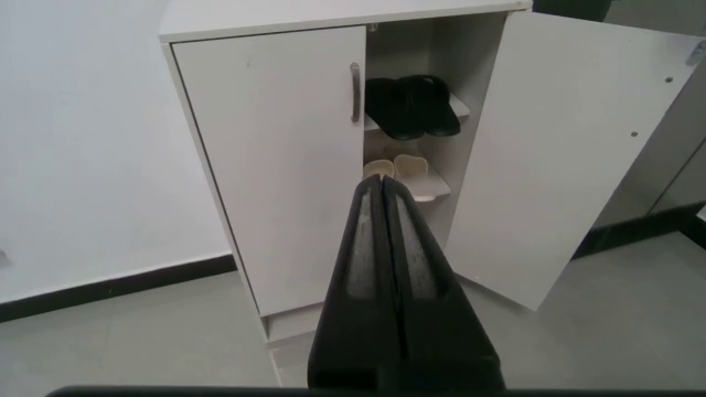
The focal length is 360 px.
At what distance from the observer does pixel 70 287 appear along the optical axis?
93.1 centimetres

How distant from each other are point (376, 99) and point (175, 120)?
0.407 meters

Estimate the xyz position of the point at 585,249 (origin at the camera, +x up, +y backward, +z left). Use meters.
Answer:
(-0.141, -1.089, -0.707)

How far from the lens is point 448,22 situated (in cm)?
70.2

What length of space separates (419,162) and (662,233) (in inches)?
37.83

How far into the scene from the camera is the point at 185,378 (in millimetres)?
835

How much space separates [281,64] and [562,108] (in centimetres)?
42.0

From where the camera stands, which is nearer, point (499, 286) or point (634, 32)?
point (634, 32)

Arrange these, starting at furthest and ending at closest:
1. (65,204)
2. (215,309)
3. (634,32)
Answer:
(215,309)
(65,204)
(634,32)

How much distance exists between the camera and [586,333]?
37.34 inches

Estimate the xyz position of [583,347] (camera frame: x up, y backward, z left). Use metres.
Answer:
(-0.371, -0.919, -0.592)

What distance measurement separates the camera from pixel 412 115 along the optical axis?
63.5cm

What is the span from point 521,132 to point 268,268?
512 millimetres

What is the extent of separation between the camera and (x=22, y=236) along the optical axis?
2.636 feet

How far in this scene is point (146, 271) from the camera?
96.7 centimetres

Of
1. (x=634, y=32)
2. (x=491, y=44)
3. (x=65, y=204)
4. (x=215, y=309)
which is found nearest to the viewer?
(x=634, y=32)

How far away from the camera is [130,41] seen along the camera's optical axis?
620mm

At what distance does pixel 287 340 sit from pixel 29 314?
68.3cm

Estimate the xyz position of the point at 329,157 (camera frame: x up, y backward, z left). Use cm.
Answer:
(7.1, -56.4, 3.5)

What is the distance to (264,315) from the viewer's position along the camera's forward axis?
794mm

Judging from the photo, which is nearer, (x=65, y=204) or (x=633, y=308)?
(x=65, y=204)

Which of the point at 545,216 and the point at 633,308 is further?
the point at 633,308

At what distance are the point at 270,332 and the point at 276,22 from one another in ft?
2.375
